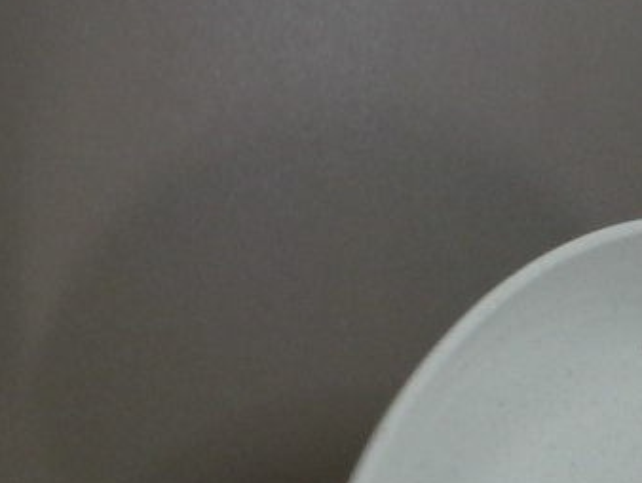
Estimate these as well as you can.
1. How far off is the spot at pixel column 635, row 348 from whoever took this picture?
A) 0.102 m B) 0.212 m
B)
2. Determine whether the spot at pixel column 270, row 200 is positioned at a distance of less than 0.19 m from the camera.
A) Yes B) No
B)
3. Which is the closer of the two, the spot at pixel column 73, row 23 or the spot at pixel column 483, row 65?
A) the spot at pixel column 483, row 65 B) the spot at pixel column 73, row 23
B)
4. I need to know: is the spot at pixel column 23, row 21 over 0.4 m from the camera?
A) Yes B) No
B)
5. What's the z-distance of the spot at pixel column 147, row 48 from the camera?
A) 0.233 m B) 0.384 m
A)
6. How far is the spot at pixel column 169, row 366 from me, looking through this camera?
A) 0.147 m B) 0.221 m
B)
